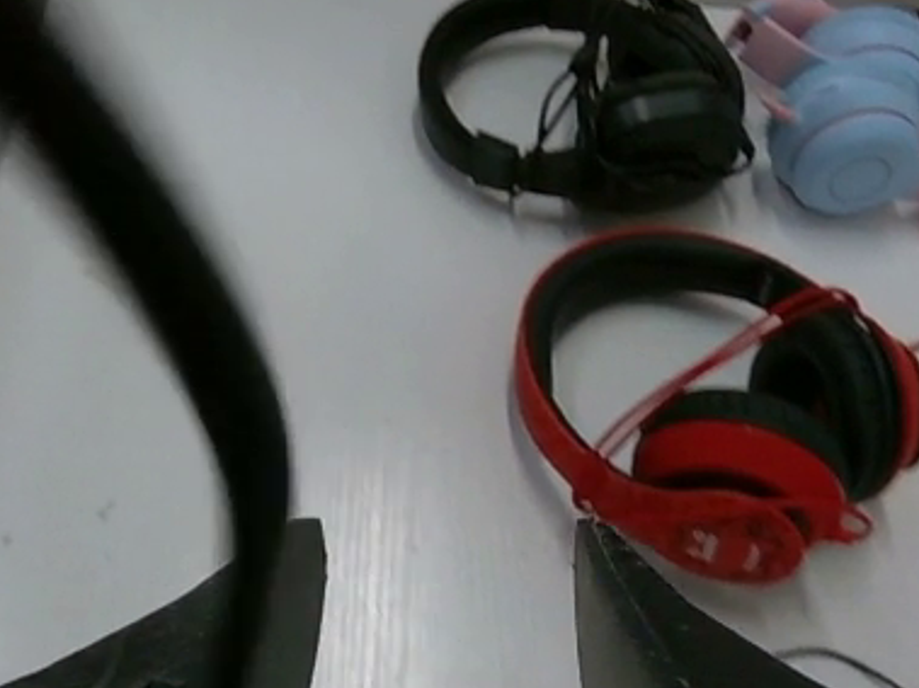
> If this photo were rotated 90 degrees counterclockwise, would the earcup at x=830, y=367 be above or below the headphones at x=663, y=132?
Above.
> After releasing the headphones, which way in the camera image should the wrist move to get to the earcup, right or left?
Right.
